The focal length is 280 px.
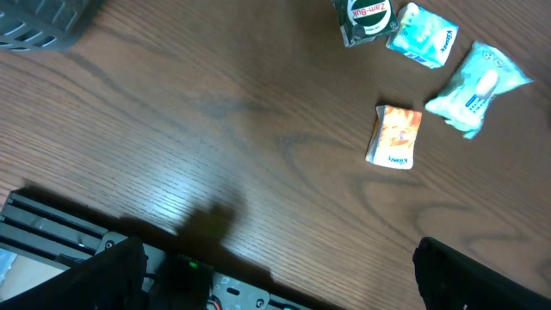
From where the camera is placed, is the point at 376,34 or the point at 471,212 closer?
the point at 376,34

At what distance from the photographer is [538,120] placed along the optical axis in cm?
40.9

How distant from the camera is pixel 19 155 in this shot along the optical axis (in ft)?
0.989

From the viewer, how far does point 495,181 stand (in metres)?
0.404

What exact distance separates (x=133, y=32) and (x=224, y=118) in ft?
0.453

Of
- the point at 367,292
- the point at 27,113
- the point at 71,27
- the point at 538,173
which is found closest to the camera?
the point at 71,27

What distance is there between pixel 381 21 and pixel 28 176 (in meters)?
0.437

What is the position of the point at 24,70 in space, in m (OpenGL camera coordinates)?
(-0.271, 0.092, -0.296)

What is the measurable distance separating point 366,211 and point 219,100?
238 millimetres

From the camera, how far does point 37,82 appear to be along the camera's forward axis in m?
0.299

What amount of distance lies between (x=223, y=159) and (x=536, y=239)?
1.593 feet

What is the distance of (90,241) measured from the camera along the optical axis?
0.964 ft

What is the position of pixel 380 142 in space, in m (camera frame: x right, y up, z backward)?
(0.125, 0.016, -0.337)

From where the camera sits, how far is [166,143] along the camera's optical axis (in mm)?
325

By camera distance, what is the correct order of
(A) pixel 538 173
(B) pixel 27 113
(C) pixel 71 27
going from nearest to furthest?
(C) pixel 71 27 → (B) pixel 27 113 → (A) pixel 538 173

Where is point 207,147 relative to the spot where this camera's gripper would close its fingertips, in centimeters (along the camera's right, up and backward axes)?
(-8.3, 4.3, -23.8)

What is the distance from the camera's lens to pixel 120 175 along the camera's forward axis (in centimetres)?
32.0

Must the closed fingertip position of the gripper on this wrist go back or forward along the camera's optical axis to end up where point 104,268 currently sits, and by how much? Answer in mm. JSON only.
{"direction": "back", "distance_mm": 21}

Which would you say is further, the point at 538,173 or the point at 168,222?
the point at 538,173

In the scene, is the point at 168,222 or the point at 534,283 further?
the point at 534,283

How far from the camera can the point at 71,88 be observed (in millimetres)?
305

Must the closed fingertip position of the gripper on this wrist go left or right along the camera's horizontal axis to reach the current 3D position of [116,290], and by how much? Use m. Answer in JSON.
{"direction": "left", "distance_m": 0.046}

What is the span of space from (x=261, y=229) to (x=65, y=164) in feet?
0.773

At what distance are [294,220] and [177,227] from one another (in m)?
0.143

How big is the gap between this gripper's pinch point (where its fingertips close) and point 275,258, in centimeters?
28.0

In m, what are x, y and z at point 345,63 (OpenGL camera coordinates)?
(0.087, 0.117, -0.354)

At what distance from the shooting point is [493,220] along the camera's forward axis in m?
0.409
